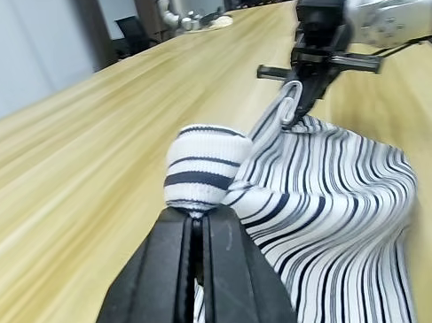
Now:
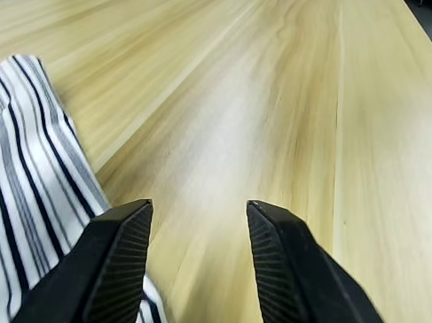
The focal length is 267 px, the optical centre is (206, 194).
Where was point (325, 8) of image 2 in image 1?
[398, 82]
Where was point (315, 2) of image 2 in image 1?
[385, 77]
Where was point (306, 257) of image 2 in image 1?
on the gripper
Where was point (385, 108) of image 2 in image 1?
out of view
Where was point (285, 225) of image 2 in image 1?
on the gripper
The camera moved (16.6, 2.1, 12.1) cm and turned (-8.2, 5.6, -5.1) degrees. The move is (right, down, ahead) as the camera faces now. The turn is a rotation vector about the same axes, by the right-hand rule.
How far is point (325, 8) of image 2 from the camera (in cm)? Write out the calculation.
Same point in image 1: (398, 82)
Lens distortion: small
Corrected for the turn = (398, 82) rotated by (8.2, -5.6, 5.1) degrees = (382, 60)
Disparity in x = 382 - 325 = 57 px
Pixels from centre = 382 - 206 = 176 px
Depth = (focal length * move right - pixels from centre * move ahead) / disparity = (267 * 16.6 - 176 * 12.1) / 57 = (4432.2 - 2129.6) / 57 = 2302.6 / 57 = 40.4 cm
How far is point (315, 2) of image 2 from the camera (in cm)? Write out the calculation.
Same point in image 1: (385, 77)
Lens distortion: small
Corrected for the turn = (385, 77) rotated by (8.2, -5.6, 5.1) degrees = (371, 53)
Disparity in x = 371 - 315 = 56 px
Pixels from centre = 371 - 206 = 165 px
Depth = (focal length * move right - pixels from centre * move ahead) / disparity = (267 * 16.6 - 165 * 12.1) / 56 = (4432.2 - 1996.5) / 56 = 2435.7 / 56 = 43.5 cm
